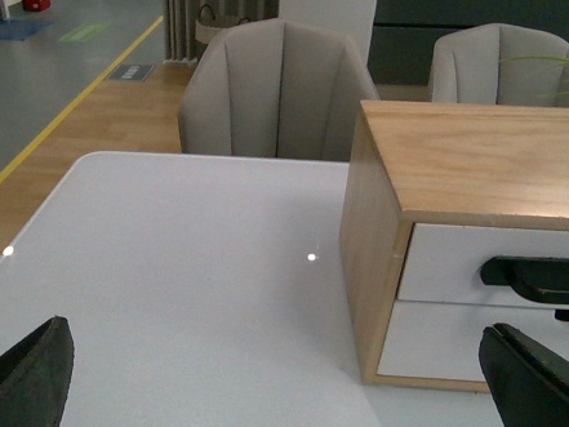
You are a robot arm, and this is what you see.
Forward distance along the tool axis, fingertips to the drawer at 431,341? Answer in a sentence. The fingertips would draw level with the drawer at 431,341 after a forward move of 27.9 cm.
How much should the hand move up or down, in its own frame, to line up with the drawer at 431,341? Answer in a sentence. The gripper's vertical error to the drawer at 431,341, expressed in its own frame, is 25.5 cm down.
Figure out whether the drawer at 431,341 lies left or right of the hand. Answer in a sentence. To grasp the drawer at 431,341, the jaws have to slide right.
